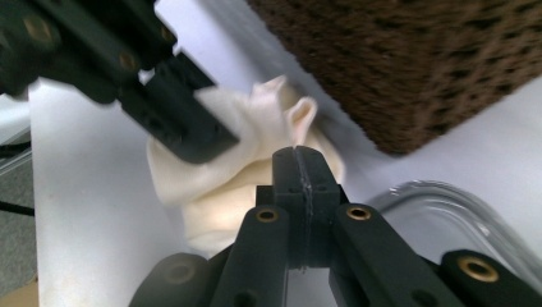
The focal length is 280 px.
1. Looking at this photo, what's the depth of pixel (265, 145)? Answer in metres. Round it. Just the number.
0.11
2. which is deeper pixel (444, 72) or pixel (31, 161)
pixel (31, 161)
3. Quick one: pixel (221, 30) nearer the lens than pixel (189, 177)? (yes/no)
no
